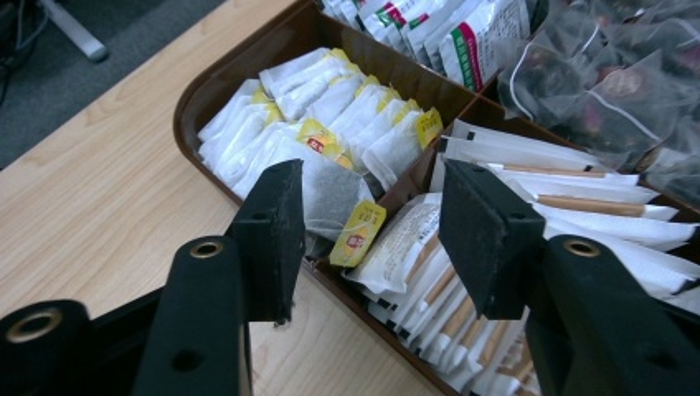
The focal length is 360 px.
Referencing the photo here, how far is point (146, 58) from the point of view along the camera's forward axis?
1446 millimetres

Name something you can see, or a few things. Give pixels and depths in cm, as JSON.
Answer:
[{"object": "tea bag", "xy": [331, 198], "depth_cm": 17.8}, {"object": "yellow tag", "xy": [357, 233], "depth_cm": 16.5}]

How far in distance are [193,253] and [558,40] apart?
0.208 m

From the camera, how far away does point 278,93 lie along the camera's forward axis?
9.04 inches

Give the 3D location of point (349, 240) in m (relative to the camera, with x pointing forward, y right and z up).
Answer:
(0.165, 0.000, -0.019)

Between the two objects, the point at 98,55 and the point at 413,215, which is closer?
the point at 413,215

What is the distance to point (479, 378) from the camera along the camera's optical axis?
133mm

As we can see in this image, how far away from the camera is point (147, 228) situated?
0.771 ft

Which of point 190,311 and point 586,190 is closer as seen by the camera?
point 190,311

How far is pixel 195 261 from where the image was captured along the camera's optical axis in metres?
0.070

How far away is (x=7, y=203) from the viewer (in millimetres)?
257

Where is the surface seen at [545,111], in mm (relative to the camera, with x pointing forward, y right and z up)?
(171, 94, 42)

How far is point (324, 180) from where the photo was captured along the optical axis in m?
0.182

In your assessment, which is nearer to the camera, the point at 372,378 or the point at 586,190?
the point at 586,190

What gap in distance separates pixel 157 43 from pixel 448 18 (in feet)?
5.371

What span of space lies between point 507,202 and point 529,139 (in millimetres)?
106

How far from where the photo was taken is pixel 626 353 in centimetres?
4.9

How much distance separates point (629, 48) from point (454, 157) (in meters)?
0.105
